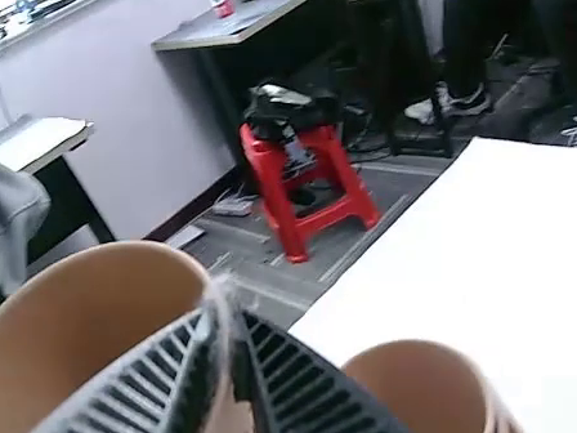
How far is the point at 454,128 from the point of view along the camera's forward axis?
2068 mm

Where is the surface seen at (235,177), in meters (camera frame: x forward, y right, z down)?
(2.419, -0.222, -0.164)

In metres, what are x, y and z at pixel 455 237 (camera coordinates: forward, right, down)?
(0.561, 0.155, 0.020)

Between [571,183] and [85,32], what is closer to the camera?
[571,183]

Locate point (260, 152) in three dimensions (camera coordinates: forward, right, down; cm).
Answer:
(175.0, -8.3, -19.2)

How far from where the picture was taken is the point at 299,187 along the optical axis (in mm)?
2006

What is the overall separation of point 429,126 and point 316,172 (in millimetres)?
463

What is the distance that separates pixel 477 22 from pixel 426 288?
157.1cm

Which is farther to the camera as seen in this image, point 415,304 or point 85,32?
point 85,32

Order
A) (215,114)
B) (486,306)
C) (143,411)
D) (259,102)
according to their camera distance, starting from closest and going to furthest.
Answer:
(143,411) < (486,306) < (259,102) < (215,114)

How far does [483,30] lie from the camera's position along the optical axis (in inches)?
74.25

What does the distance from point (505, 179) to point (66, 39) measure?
1.770 metres

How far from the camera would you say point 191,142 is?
230.1 centimetres

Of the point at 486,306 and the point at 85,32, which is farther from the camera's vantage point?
the point at 85,32

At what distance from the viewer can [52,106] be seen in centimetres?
196.9

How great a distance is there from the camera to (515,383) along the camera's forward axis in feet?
1.411

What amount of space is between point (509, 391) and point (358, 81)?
1.840 m

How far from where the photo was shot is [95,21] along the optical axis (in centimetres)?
200.4

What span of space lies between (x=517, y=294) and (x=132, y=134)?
1876 millimetres

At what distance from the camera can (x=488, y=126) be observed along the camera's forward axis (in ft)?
6.600

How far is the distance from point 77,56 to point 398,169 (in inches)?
46.26

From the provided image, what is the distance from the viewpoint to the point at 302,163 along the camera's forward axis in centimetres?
199.7

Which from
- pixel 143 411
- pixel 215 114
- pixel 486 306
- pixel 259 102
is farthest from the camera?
pixel 215 114
